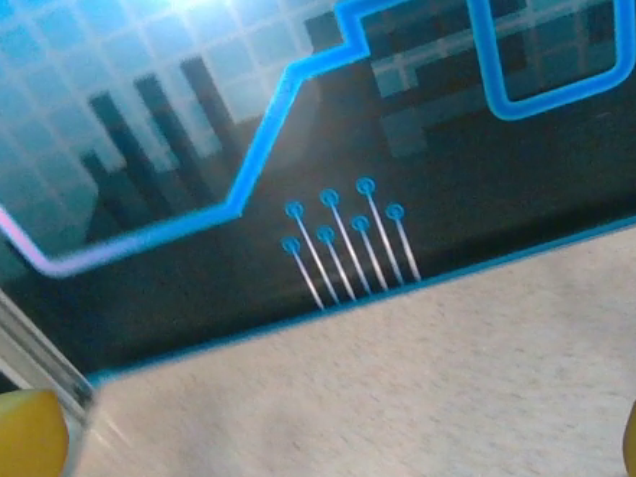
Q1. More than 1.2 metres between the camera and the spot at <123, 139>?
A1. no

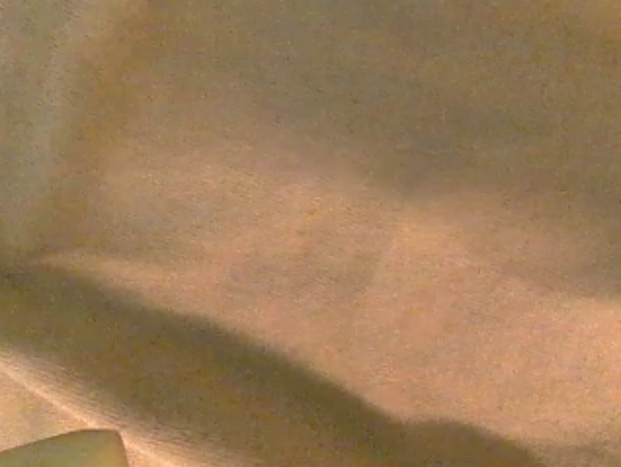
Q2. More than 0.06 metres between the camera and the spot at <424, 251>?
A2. yes

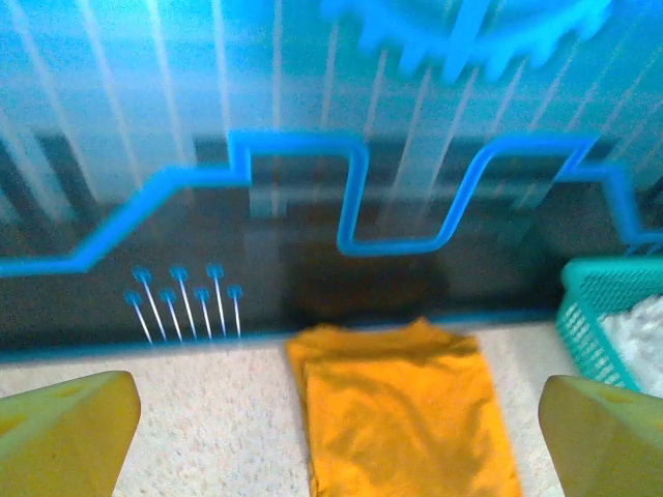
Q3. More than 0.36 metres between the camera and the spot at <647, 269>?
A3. yes

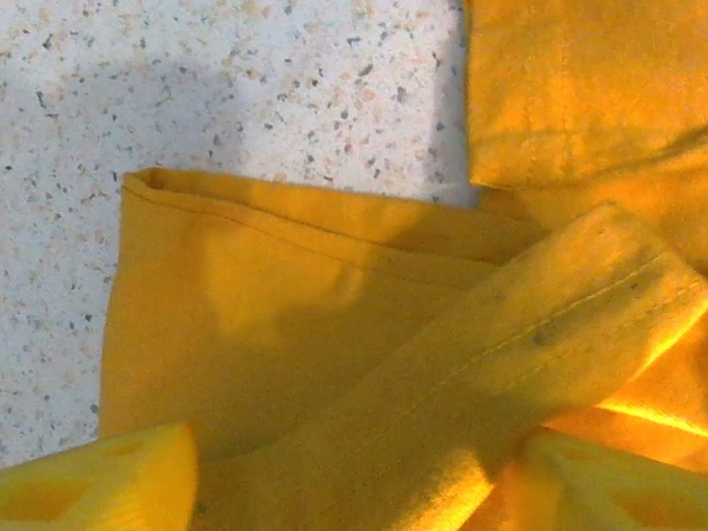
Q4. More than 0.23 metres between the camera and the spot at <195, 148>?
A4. no

